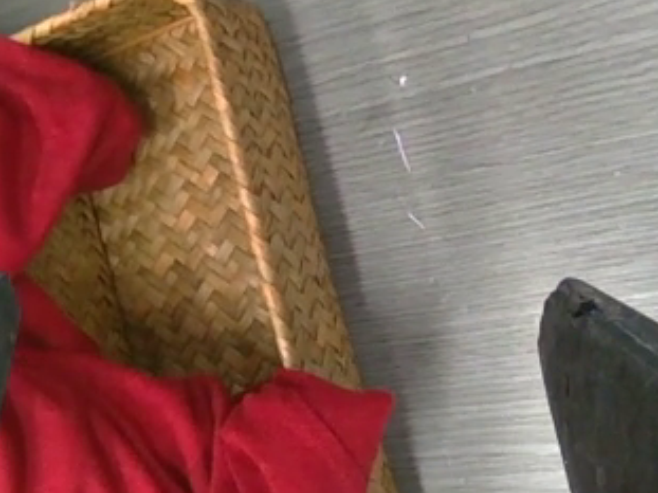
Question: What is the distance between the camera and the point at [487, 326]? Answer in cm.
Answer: 33.3 cm

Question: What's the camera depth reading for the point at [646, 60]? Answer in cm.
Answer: 30.2 cm

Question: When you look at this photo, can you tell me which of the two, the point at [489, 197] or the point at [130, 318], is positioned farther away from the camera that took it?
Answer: the point at [130, 318]

